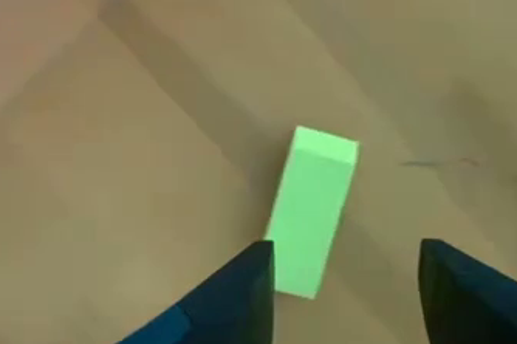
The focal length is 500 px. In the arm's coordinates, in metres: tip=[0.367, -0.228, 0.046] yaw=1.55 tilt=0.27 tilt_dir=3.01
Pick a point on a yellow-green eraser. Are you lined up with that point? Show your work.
Yellow-green eraser: pixel (321, 160)
Spot straight below the gripper: (337, 224)
Offset right in the picture ~ -0.004 m
Offset up in the picture ~ 0.020 m
Picture right, in the arm's axes = (cos(yaw), sin(yaw)) = (cos(1.55), sin(1.55)) = (0.021, 1.000)
Picture up, in the arm's axes = (-sin(yaw), cos(yaw)) = (-1.000, 0.021)
Move = offset right * picture right + offset up * picture up = -0.004 * (0.021, 1.000) + 0.020 * (-1.000, 0.021) = (-0.020, -0.004) m
Target = tip + move = (0.367, -0.228) + (-0.020, -0.004) = (0.347, -0.232) m
Distance to move = sqrt((-0.020)**2 + (-0.004)**2) = 0.02040 m
Lined up (within 0.02 m)? 0.02040 >= 0.02, so no
